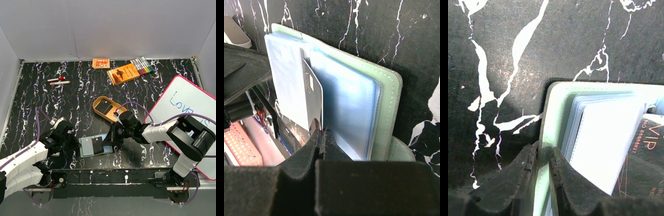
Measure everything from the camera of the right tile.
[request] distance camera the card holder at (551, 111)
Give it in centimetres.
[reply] I'd estimate 14.1 cm.
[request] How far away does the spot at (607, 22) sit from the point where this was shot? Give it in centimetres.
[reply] It's about 13.7 cm away.
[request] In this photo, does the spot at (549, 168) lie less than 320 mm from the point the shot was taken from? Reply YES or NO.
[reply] YES
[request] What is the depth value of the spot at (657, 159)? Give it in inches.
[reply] Roughly 7.2 in from the viewpoint.
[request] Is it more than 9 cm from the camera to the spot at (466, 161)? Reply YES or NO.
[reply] YES
